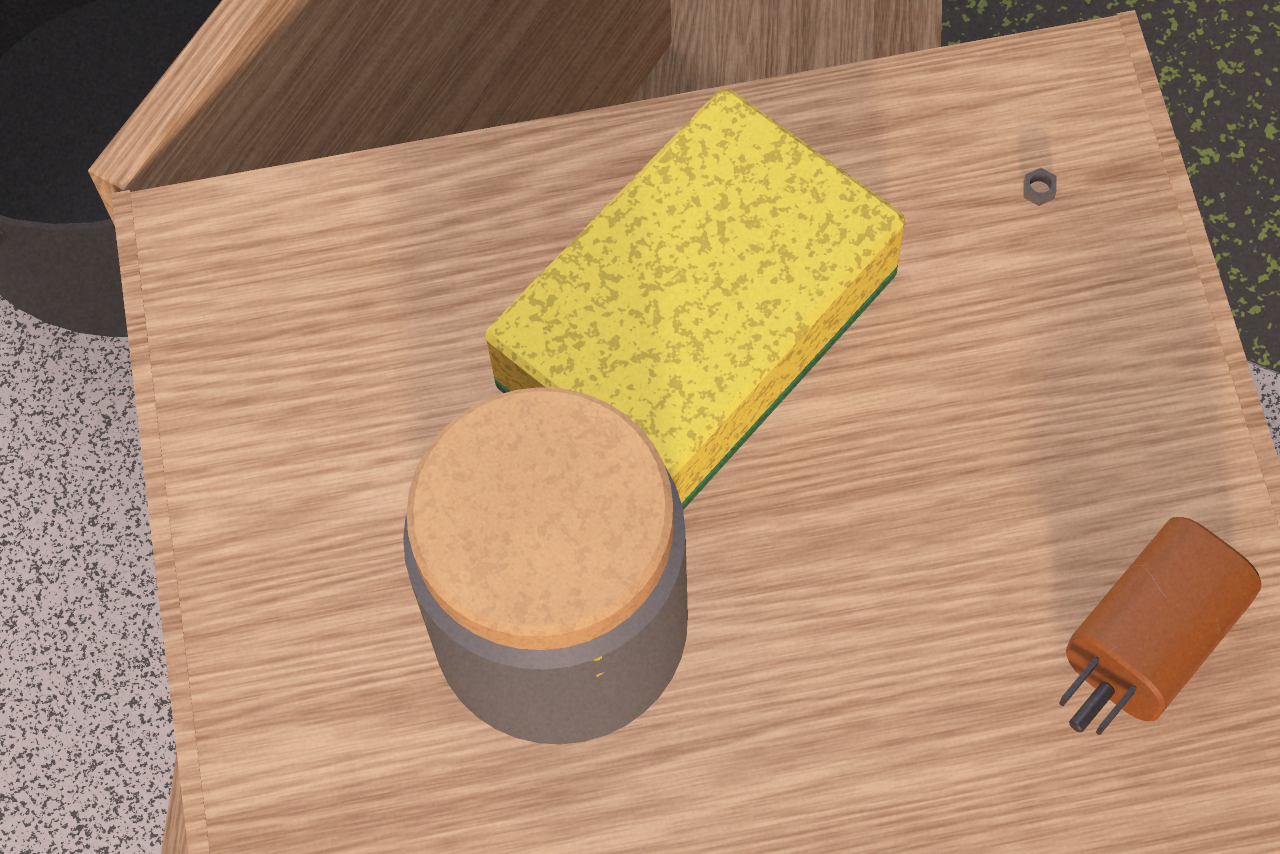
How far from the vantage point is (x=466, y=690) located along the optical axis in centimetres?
66.5

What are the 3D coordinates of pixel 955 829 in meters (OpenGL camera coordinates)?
(0.088, -0.113, -0.676)

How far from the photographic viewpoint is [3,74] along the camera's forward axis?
1201 mm

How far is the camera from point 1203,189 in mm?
2074

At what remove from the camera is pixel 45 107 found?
1193 mm

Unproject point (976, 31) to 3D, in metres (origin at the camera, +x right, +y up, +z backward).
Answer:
(0.299, 0.351, -2.143)

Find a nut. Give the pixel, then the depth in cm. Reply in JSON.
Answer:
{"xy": [1043, 178], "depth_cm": 75.3}

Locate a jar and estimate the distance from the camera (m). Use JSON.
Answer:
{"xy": [549, 564], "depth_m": 0.607}

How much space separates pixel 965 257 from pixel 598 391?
132 millimetres

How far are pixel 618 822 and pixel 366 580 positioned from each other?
10.4 cm

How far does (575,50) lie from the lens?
3.539 ft

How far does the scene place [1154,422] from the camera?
723 mm

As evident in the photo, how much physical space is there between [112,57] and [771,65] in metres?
0.328

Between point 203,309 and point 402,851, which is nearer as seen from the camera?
point 402,851

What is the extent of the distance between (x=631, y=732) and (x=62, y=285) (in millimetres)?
506

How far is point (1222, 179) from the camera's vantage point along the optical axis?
2.078 meters

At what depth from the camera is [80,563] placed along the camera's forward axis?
1.103m

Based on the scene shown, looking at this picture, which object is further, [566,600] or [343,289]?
[343,289]

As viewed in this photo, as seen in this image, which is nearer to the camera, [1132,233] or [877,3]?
[1132,233]
